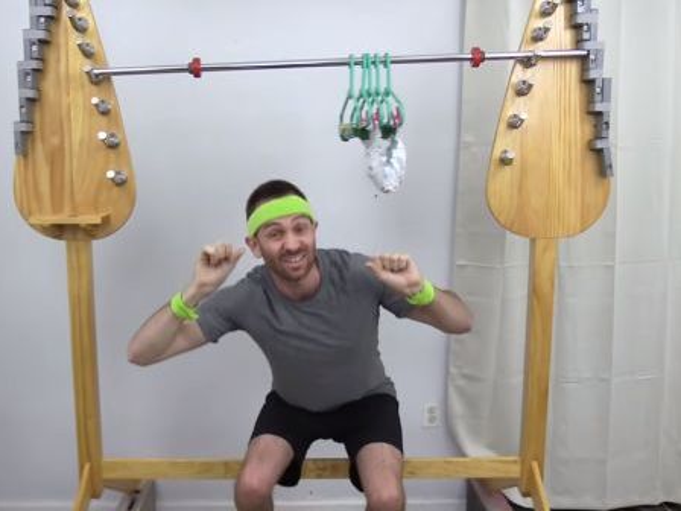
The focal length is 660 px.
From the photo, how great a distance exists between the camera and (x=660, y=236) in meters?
1.89

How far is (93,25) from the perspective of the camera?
142 cm

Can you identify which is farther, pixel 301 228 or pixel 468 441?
pixel 468 441

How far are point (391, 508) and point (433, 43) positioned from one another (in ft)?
4.02

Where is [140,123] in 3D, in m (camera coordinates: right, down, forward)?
(-0.57, -0.37, 1.85)

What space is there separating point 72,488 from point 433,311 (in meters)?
1.33

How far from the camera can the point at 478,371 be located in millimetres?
1957

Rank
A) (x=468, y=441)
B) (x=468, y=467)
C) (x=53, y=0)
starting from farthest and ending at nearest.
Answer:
1. (x=468, y=441)
2. (x=468, y=467)
3. (x=53, y=0)

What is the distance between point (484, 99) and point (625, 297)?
686 millimetres

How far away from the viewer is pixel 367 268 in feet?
5.02

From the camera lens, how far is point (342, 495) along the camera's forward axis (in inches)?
82.1

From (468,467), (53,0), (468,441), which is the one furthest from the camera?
(468,441)

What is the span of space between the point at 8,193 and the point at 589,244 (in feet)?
5.41

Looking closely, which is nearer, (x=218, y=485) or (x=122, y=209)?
(x=122, y=209)

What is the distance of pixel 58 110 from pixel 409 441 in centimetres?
138

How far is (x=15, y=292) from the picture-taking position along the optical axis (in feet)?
6.27

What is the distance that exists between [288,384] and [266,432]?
0.40 feet

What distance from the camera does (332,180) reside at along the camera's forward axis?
1.90m

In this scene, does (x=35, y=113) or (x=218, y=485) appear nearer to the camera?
(x=35, y=113)

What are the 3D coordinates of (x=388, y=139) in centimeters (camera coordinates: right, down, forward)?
(10, -24, 136)

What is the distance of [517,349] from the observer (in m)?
1.92

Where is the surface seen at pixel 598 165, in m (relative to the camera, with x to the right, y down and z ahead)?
(0.56, -0.20, 1.49)

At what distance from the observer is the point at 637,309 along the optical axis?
1.93 metres
